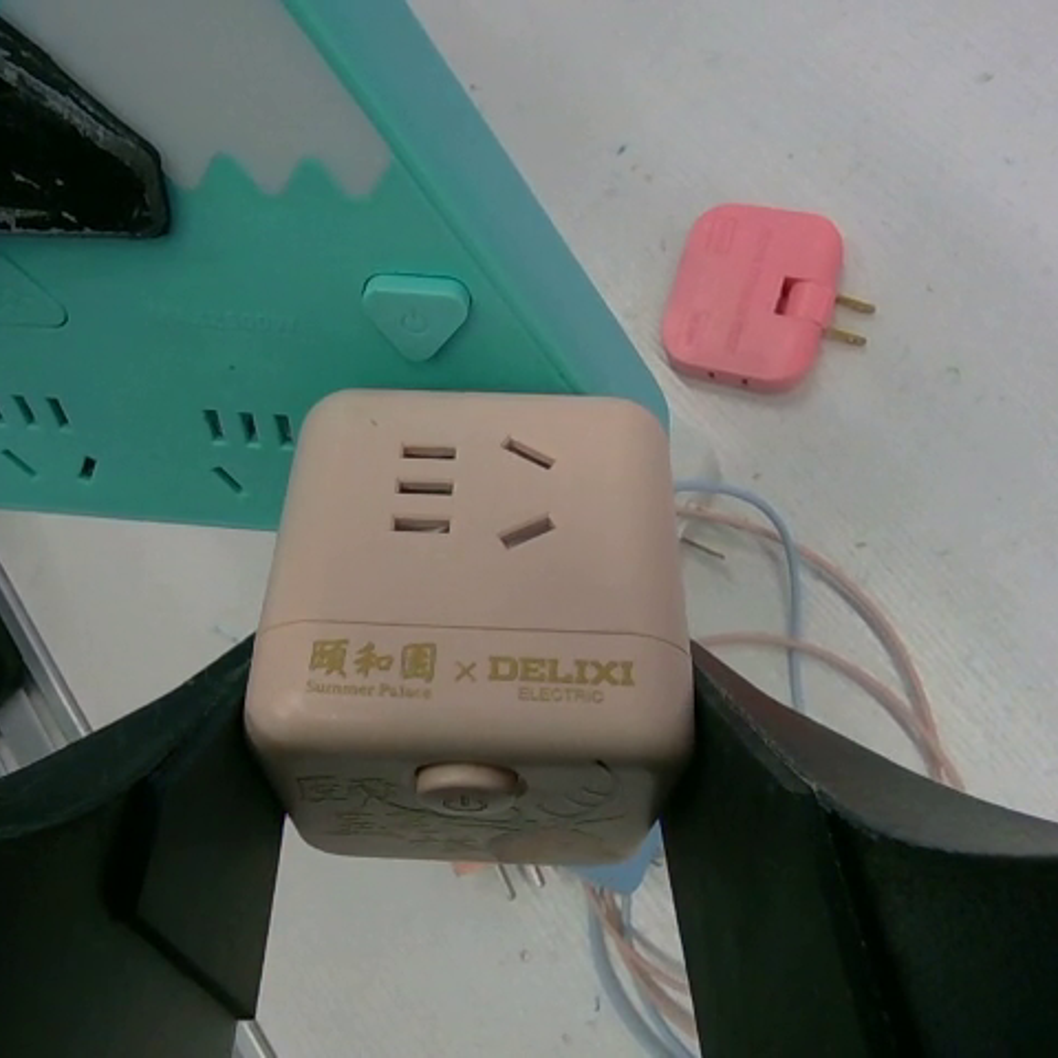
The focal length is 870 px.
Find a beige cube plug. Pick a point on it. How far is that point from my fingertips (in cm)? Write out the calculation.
Where the fingertips would meet: pixel (474, 647), depth ≈ 14.9 cm
Beige cube plug: pixel (466, 596), depth ≈ 10.7 cm
Forward = object depth − fingertip depth = 10.7 − 14.9 = -4.2 cm
Right of the fingertips ≈ -0.1 cm
Down from the fingertips ≈ -1.1 cm
Distance = √(forward² + right² + down²) = √((-4.2)² + (-0.1)² + (-1.1)²) = 4.3 cm
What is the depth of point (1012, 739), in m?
0.287
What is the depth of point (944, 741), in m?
0.293
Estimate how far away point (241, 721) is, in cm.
10.9
